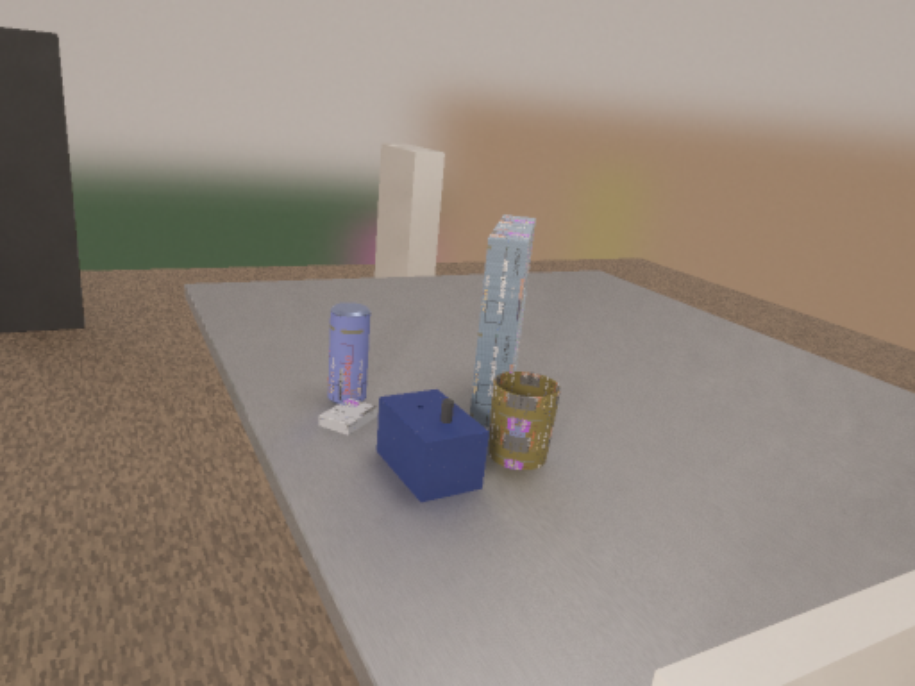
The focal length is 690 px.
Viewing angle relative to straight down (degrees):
71
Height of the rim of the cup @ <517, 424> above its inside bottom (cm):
9.2
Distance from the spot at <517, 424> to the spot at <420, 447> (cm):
13.2
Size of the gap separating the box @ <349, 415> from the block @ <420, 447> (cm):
5.1
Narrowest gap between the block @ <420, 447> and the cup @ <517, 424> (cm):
4.2
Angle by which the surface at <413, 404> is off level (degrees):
0
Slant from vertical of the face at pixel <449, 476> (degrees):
0
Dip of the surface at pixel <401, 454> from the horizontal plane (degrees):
90
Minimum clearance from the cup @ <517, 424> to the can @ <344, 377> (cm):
19.5
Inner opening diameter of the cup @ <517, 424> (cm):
7.6
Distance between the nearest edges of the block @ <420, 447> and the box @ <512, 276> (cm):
5.3
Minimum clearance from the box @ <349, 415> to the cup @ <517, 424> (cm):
16.0
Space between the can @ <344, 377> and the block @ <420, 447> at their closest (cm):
12.6
